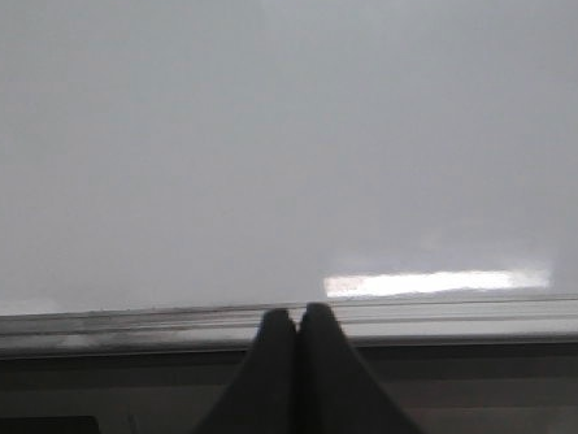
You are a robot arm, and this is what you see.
The ledge @ (530, 315) appears at a camera distance of 29.7 centimeters.
The distance from the camera to the spot at (233, 34) is 31.6 centimeters.
The spot at (455, 129) sits 30.4 centimeters from the camera.
From where the picture was taken, the spot at (159, 303) is about 33.0 centimeters away.
From the viewpoint of this photo, the spot at (178, 374) is 34.5 centimeters away.
The spot at (90, 355) has a depth from the camera of 33.3 centimeters.
